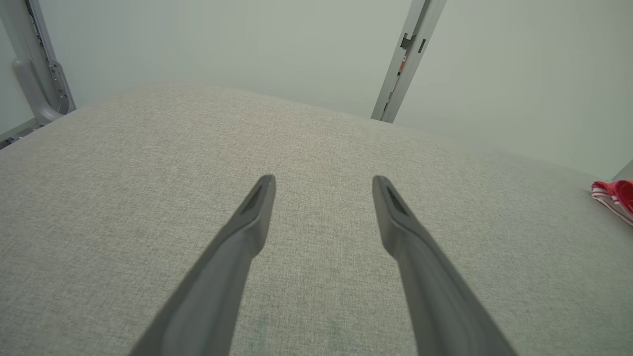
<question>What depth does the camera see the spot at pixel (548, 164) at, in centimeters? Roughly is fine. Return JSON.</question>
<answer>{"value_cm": 47}</answer>
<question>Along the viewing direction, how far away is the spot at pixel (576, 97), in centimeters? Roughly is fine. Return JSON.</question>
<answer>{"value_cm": 71}</answer>
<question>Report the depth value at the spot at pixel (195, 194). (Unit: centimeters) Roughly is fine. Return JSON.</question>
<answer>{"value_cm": 22}</answer>
